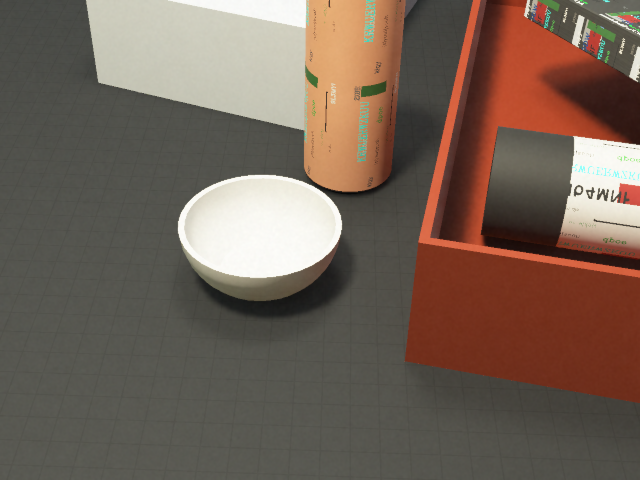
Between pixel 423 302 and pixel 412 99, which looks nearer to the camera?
pixel 423 302

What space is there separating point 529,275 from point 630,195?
0.103m

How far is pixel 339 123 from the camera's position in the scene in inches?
20.56

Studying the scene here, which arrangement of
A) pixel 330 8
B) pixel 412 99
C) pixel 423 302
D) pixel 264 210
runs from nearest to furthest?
1. pixel 423 302
2. pixel 330 8
3. pixel 264 210
4. pixel 412 99

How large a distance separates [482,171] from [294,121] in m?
0.125

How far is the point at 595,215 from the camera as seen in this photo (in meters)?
0.479

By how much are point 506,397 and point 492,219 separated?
100mm

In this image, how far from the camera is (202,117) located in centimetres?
61.9

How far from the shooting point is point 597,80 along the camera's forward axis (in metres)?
0.660

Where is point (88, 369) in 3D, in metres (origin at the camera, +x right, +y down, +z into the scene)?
(-0.110, 0.062, 0.447)

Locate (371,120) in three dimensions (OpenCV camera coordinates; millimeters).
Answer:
(29, -66, 522)

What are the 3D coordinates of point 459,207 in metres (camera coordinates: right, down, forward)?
(0.081, -0.019, 0.545)

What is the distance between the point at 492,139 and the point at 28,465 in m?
0.346

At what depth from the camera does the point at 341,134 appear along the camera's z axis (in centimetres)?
52.6

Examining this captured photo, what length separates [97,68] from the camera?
2.102 feet

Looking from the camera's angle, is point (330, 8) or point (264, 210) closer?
point (330, 8)

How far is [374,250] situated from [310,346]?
0.266 feet

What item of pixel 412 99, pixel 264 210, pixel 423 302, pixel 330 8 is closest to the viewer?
pixel 423 302

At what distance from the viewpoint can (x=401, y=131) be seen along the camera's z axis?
611 mm

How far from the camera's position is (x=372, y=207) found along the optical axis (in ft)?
1.799

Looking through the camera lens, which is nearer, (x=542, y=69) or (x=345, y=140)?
(x=345, y=140)

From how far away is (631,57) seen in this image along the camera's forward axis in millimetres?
523

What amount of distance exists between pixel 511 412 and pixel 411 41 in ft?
1.167
